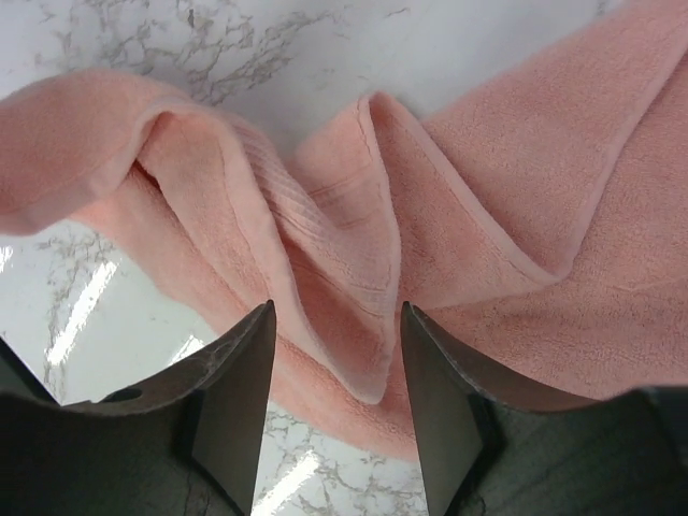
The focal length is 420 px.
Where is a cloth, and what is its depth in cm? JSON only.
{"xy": [521, 214], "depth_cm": 21.0}
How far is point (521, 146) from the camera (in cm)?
20.5
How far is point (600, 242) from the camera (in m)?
0.200
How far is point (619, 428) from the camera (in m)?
0.038
